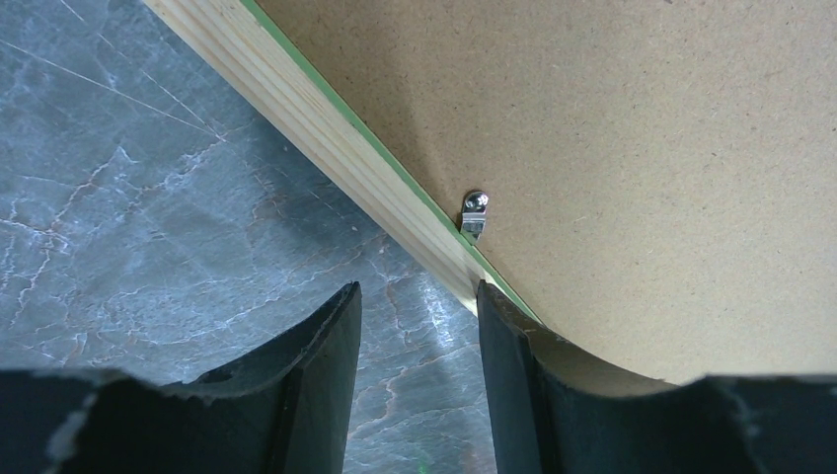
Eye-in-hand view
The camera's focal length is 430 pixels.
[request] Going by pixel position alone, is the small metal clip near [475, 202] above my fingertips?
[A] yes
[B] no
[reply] A
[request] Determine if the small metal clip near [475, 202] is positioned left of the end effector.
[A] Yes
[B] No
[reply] B
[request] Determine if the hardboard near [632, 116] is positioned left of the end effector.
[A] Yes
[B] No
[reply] B
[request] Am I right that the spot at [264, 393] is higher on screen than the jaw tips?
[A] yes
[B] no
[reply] B
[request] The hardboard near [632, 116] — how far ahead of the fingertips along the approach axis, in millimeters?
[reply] 27 mm
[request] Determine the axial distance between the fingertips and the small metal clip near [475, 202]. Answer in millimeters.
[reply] 16 mm
